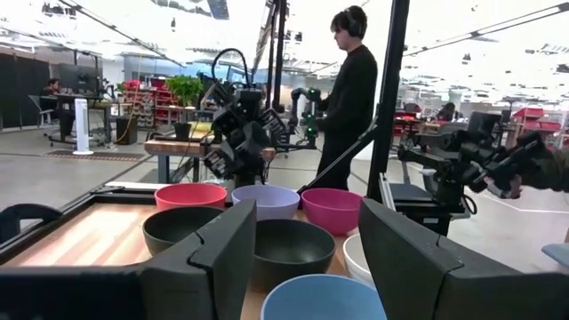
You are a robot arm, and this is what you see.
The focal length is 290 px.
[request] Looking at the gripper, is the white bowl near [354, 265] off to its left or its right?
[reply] Right
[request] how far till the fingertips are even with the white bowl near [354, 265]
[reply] Approx. 21.7 cm
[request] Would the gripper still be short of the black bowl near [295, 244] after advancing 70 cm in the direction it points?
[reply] No
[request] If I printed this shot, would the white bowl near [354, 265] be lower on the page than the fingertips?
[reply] Yes
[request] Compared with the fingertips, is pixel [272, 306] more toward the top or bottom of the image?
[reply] Bottom
